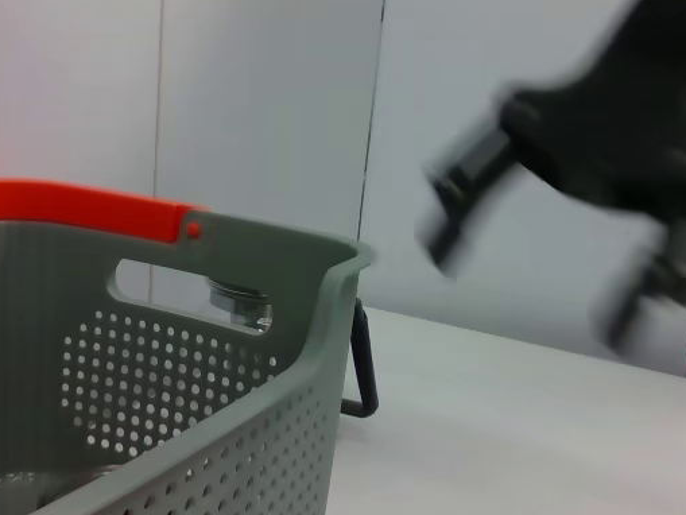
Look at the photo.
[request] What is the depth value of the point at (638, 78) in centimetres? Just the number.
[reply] 43.8
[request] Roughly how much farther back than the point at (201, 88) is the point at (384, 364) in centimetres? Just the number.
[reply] 14.1
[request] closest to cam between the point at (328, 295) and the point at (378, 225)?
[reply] point at (328, 295)
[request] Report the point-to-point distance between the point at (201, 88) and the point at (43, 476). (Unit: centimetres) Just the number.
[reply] 32.5
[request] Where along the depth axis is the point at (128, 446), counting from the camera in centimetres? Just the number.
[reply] 49.8
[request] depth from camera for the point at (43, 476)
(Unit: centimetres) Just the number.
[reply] 51.4
